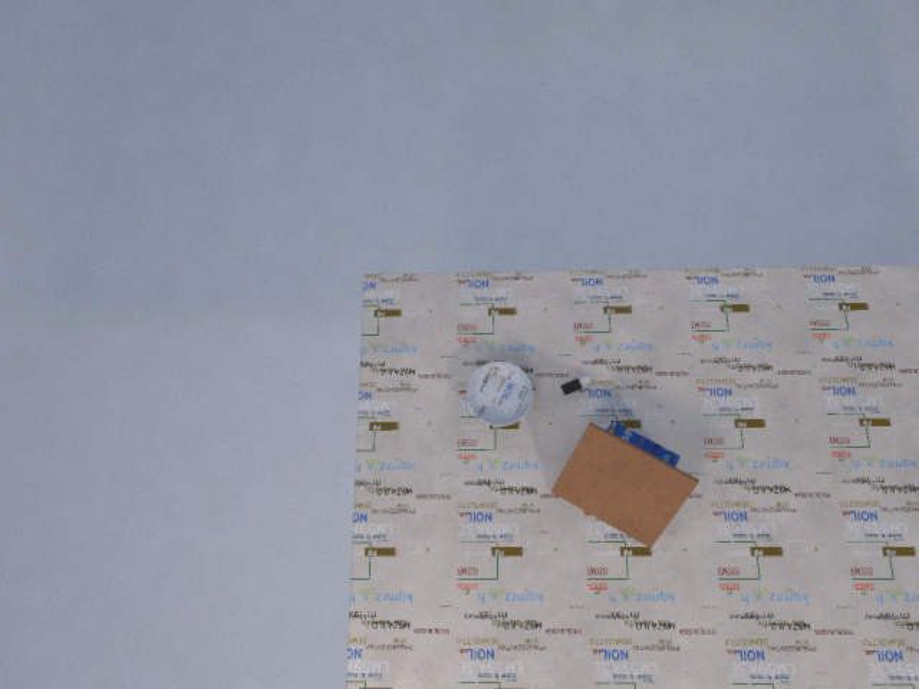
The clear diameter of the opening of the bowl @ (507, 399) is 90 mm.
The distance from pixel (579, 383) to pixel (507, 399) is 104 mm.
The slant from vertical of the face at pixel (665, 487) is 44°.
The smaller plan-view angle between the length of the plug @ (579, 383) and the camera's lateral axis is 22°.
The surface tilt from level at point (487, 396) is 0°.
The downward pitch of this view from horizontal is 73°.
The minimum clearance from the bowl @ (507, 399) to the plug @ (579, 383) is 45 mm.
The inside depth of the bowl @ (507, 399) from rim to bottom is 20 mm.
